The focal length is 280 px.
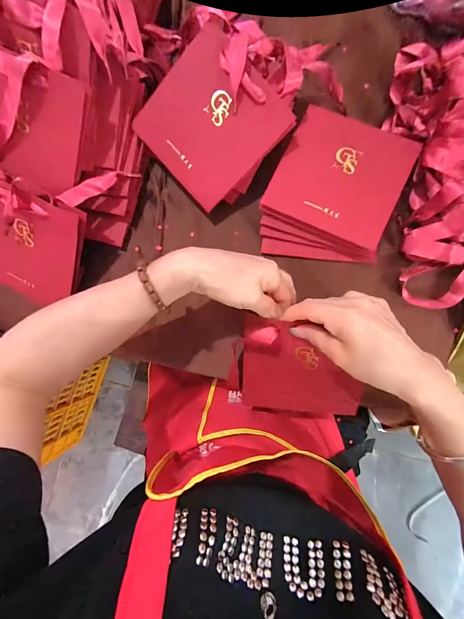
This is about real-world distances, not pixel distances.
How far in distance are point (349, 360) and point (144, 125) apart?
34.8 centimetres

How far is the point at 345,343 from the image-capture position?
231mm

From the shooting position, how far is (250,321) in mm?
298

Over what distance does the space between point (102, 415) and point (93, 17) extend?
930 millimetres

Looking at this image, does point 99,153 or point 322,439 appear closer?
point 99,153

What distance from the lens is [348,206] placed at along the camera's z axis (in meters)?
0.312

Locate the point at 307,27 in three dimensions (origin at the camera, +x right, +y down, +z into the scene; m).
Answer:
(0.101, -0.377, 0.370)

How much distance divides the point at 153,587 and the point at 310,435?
0.921ft

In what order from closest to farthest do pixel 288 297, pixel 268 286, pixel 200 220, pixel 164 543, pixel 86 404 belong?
pixel 164 543 < pixel 268 286 < pixel 288 297 < pixel 200 220 < pixel 86 404

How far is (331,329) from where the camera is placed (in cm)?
23.3

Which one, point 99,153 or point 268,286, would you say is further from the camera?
point 99,153

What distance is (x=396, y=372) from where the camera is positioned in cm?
21.6

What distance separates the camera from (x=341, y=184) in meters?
0.318

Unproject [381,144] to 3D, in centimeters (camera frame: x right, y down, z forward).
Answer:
(17.2, -19.0, 31.8)

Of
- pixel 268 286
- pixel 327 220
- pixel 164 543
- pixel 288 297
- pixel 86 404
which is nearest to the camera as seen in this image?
pixel 164 543

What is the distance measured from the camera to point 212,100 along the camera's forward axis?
30.7 centimetres

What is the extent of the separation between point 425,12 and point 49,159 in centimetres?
48.5

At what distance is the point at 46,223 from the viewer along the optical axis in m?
0.308

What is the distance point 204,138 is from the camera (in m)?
0.319

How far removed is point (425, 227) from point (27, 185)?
0.448 metres

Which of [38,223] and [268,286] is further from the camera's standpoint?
[38,223]

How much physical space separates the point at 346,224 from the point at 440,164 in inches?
4.27

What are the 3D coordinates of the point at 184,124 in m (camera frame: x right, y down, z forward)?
(-0.055, -0.214, 0.320)
